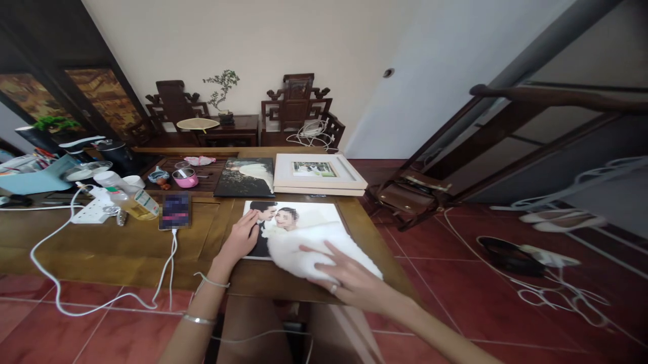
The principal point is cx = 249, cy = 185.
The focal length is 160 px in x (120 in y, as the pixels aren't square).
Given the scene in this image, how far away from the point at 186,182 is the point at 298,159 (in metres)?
0.450

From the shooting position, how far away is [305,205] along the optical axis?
0.459m

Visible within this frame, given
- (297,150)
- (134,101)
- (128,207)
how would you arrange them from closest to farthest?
1. (128,207)
2. (297,150)
3. (134,101)

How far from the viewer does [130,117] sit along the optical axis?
4.569 ft

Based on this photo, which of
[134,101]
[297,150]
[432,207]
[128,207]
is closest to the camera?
[128,207]

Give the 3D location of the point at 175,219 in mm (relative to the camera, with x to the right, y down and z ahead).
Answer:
(-192, 117, 419)

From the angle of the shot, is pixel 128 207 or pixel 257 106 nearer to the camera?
pixel 128 207

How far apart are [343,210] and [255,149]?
0.545 metres

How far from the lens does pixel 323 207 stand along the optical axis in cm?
45.5

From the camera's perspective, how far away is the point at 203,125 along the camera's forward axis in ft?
3.859

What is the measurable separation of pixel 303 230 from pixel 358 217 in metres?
0.195

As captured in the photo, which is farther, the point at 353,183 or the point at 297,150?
the point at 297,150

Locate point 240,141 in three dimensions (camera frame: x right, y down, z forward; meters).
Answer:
(-0.084, -0.499, 1.381)

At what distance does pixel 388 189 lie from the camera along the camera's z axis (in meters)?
0.927

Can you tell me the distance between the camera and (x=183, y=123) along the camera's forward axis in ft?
3.908

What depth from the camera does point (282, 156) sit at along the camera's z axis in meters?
0.650

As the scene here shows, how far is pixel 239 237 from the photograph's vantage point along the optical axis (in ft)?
1.147

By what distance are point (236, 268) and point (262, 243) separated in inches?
3.37

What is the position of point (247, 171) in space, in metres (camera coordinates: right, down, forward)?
(-0.011, -0.076, 0.624)

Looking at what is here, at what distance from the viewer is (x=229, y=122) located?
48.98 inches

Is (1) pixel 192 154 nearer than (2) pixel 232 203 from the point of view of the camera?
No

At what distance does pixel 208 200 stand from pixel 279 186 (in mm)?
239

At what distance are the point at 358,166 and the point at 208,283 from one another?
8.601ft
